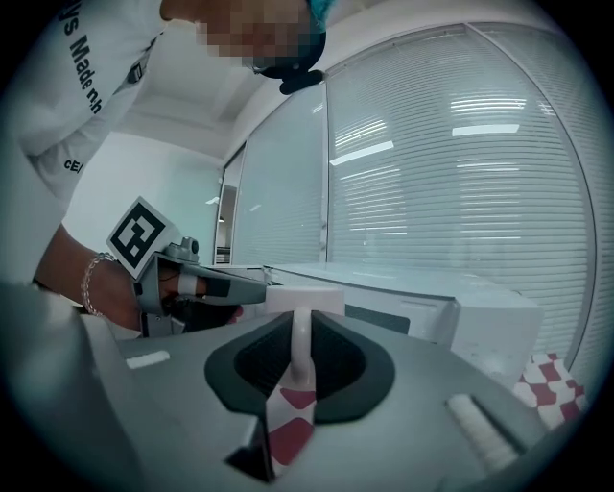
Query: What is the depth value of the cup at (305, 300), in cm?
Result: 11.1
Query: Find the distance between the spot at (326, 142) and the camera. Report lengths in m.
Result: 0.708
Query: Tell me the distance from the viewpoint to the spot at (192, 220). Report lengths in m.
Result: 1.947
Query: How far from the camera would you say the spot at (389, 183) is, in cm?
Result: 49.9
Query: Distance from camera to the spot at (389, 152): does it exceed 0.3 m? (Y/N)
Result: Y
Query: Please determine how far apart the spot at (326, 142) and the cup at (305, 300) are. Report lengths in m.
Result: 0.858
